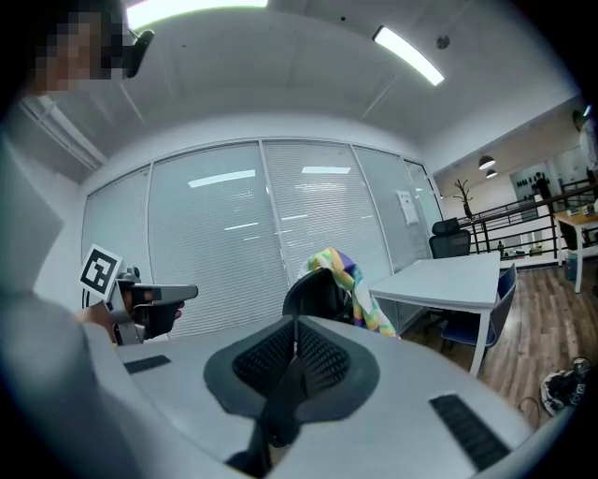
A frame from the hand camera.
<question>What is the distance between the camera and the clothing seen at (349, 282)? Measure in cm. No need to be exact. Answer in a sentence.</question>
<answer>In camera coordinates, the clothing seen at (349, 282) has a depth of 29 centimetres.</answer>
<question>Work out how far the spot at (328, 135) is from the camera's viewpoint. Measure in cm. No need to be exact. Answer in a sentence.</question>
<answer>From where the picture was taken, the spot at (328, 135) is about 141 centimetres away.</answer>
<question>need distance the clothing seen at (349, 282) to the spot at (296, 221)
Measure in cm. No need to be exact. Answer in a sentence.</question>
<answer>The vector from the clothing seen at (349, 282) to the spot at (296, 221) has a length of 90 centimetres.</answer>
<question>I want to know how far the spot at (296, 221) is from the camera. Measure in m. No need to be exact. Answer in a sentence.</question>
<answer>The depth of the spot at (296, 221) is 1.15 metres.</answer>
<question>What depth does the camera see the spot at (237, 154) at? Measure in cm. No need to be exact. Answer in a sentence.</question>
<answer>The spot at (237, 154) appears at a camera distance of 110 centimetres.</answer>
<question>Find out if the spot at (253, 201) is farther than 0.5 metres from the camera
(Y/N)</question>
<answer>Y</answer>
